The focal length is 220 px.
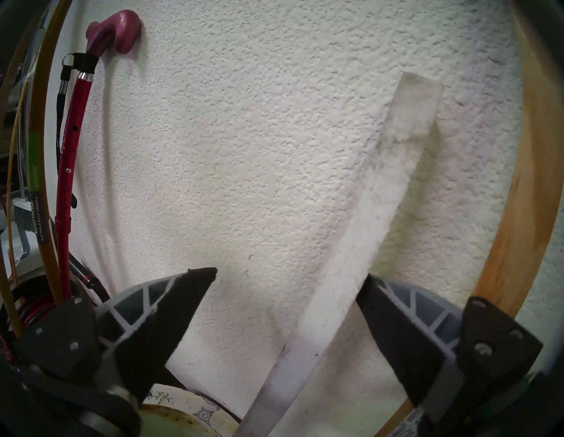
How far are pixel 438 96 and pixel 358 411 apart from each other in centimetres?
25.9

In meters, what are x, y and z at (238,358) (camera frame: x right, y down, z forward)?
(-0.046, 0.165, 0.230)

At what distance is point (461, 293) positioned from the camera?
0.347 ft

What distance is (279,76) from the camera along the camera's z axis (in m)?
0.12

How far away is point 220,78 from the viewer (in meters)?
0.13

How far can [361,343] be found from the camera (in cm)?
14.6

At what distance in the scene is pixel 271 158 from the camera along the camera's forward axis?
0.14 metres

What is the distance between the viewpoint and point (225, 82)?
0.439 ft

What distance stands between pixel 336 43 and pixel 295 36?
24mm

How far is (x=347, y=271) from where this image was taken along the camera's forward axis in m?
0.09

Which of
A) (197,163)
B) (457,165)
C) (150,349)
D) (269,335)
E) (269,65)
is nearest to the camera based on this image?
(150,349)

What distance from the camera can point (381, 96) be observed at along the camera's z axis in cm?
9.8

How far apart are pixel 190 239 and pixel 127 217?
11.8 cm

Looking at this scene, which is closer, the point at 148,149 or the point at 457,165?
the point at 457,165

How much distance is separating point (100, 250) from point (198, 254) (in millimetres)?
284

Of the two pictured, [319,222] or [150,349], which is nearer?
[150,349]

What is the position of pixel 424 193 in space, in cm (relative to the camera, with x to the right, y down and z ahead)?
(7.4, -1.0, 10.3)

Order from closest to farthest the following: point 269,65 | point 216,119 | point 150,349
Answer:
1. point 150,349
2. point 269,65
3. point 216,119

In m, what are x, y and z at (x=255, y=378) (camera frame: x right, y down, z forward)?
(-0.027, 0.191, 0.229)

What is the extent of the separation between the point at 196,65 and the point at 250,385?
0.34 meters

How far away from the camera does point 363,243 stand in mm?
85

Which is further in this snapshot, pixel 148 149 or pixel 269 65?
pixel 148 149

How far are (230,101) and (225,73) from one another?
0.02 metres
